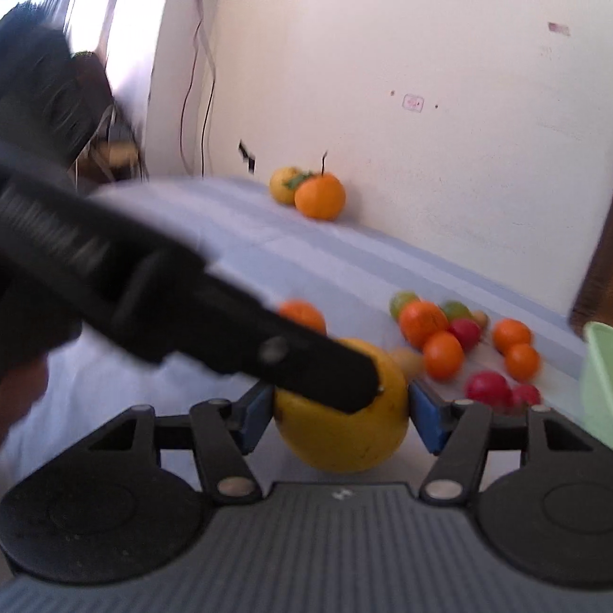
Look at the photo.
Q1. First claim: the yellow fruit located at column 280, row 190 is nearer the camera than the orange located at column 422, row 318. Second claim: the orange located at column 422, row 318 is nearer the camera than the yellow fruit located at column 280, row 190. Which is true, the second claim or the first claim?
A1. The second claim

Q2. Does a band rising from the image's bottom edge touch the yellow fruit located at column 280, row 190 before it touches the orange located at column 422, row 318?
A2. No

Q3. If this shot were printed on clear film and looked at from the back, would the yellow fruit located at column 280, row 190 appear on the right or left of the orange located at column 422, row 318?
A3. Right

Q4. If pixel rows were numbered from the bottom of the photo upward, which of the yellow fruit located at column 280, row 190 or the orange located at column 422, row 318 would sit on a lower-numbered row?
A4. The orange

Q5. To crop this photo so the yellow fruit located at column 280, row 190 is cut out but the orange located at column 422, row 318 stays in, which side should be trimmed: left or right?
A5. Left

